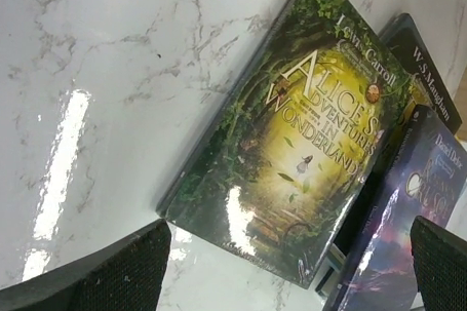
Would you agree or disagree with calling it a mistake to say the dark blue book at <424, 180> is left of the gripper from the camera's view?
agree

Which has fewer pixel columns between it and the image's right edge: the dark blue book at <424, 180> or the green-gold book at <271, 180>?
the dark blue book

